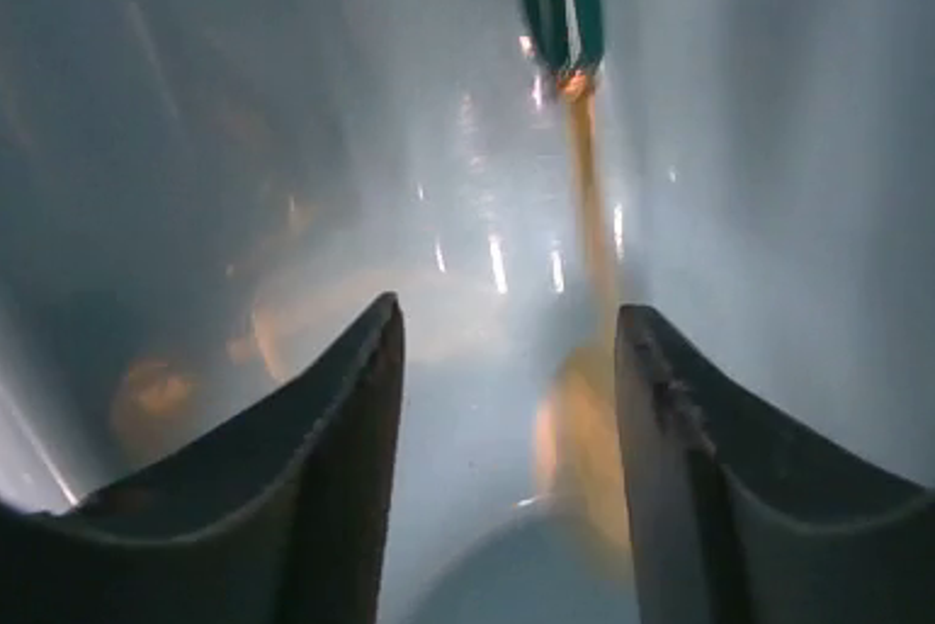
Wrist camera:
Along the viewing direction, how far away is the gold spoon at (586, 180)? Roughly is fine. 169 mm
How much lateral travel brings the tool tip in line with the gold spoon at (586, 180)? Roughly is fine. right by 12 mm
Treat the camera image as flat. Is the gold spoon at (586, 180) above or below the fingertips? above
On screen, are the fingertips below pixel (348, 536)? no
